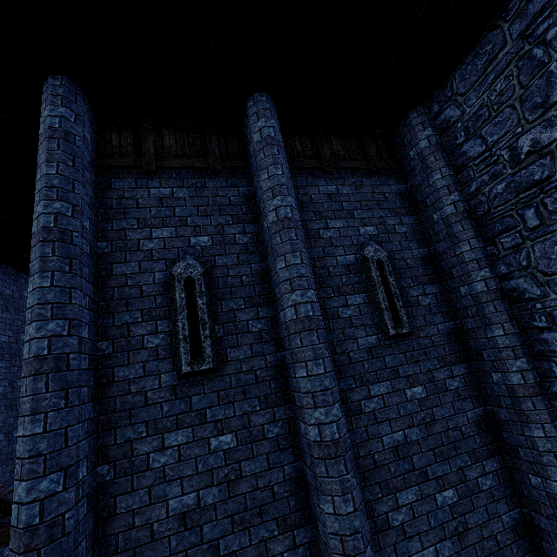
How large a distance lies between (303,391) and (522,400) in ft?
11.6

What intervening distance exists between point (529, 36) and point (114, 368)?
24.5 ft

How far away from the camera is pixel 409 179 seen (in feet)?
19.7

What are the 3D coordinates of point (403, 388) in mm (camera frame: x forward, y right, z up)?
(4605, 2065, -1821)

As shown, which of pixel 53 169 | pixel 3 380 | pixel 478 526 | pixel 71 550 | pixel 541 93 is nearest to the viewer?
pixel 71 550

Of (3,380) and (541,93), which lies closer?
(541,93)

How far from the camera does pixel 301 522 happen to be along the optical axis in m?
3.70

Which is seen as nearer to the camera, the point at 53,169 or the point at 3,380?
the point at 53,169

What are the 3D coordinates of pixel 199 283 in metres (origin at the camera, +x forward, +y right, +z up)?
(4.27, -1.21, -0.07)

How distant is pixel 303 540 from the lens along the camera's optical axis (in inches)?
143

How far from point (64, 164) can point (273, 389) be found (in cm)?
419

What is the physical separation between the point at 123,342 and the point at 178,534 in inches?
96.9

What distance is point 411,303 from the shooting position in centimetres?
516

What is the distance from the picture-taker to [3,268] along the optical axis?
886cm

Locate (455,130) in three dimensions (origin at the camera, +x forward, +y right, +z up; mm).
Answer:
(5227, 3324, 2785)

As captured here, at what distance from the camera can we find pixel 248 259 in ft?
15.4

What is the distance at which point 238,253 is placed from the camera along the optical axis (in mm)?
4684

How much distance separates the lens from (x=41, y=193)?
3.46 meters

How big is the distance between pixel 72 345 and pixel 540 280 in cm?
636

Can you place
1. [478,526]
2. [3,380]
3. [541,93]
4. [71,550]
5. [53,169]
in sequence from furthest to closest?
[3,380], [478,526], [541,93], [53,169], [71,550]

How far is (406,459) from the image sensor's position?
426cm

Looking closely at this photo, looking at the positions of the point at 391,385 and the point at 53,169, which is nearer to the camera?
the point at 53,169

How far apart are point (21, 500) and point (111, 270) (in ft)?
8.79
